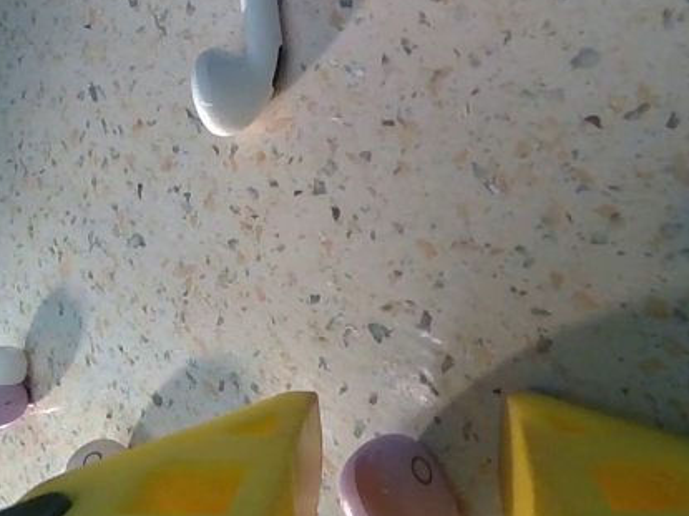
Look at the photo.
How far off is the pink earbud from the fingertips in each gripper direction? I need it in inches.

left: 0.0, down: 0.4, back: 0.2

